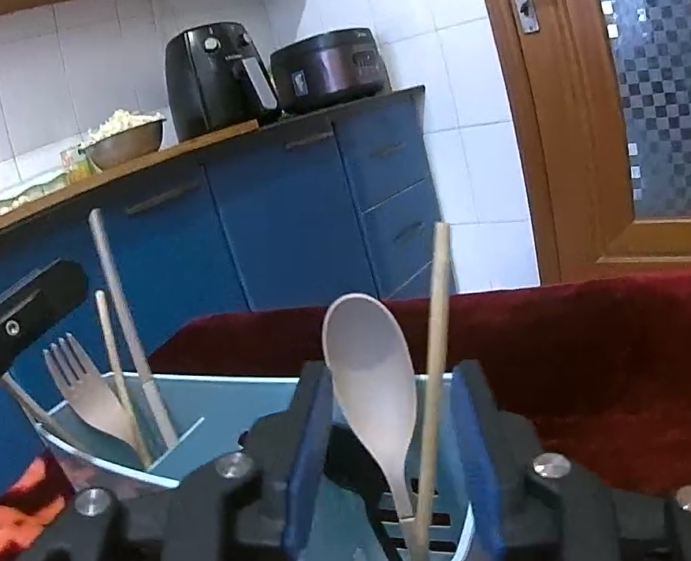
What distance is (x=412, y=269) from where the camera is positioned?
53.97 inches

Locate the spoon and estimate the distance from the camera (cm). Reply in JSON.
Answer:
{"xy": [372, 377], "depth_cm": 15.8}

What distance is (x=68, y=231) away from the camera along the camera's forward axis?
642 millimetres

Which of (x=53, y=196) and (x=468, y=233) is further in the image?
(x=468, y=233)

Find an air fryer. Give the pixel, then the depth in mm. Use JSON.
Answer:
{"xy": [218, 81], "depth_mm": 1041}

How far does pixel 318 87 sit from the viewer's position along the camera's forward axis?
4.041ft

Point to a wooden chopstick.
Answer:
[432, 400]

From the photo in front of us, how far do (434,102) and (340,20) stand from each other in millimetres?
421

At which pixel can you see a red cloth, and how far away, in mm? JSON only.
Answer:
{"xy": [663, 377], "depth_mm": 241}

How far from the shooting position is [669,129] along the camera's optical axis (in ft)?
3.188

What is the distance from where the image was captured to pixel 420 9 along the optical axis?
1.227 metres

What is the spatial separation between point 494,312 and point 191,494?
353 millimetres

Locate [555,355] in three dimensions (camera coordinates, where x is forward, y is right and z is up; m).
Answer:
(0.309, 0.144, -0.054)

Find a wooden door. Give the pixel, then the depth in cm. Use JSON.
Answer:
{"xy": [624, 22], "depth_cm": 92.0}

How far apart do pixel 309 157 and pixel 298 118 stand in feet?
0.301

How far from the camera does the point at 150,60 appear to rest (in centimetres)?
122.3

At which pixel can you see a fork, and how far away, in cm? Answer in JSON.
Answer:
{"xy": [88, 396], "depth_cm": 21.6}

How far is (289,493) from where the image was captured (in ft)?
0.255

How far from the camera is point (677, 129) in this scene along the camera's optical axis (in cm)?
95.8

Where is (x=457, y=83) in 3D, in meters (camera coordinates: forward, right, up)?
(1.270, 0.314, 0.563)

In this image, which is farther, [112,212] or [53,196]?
[112,212]

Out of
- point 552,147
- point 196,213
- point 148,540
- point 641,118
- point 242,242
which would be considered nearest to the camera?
point 148,540

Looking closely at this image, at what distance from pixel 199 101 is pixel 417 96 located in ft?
2.145
